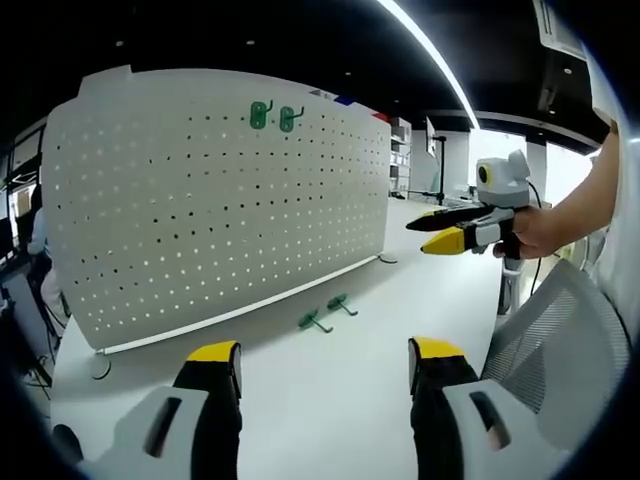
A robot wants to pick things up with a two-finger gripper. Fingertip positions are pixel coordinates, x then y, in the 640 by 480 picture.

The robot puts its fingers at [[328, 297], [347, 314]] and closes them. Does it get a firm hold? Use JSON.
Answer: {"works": true}

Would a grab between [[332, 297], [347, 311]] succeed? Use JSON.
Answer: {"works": true}

